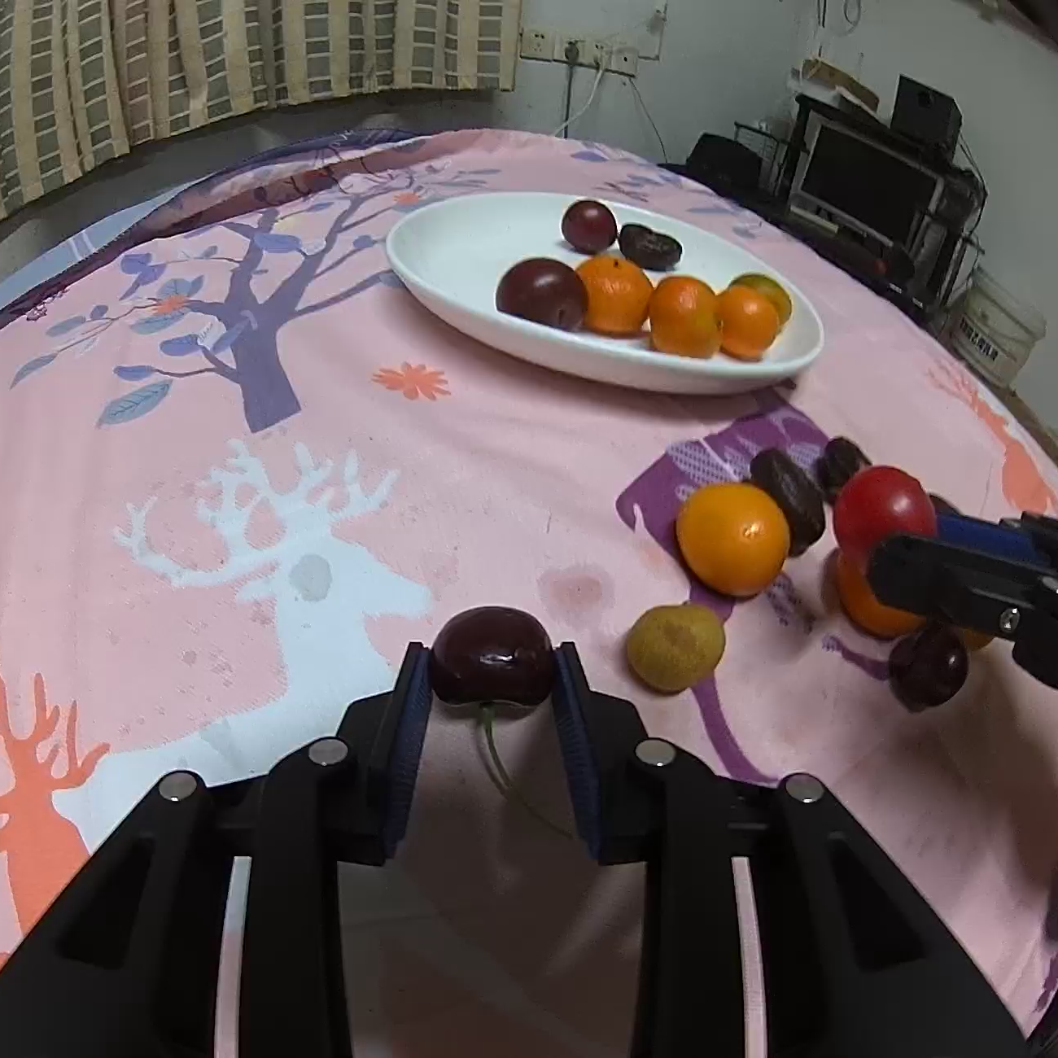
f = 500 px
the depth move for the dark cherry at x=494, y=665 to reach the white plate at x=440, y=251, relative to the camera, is farther
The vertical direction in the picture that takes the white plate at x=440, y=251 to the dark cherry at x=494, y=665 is down.
